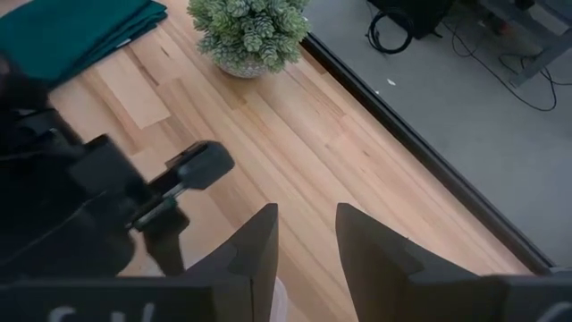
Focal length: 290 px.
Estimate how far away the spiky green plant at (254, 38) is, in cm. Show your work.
Actual span: about 12.3 cm
Endpoints: (202, 38), (303, 38)
Apparent span = 303 - 202 = 101 px
Depth = focal length * actual span / apparent span = 290 * 12.3 / 101 = 35.3 cm
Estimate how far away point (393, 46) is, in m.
2.031
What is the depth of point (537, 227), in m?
1.577
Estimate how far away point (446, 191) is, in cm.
41.7
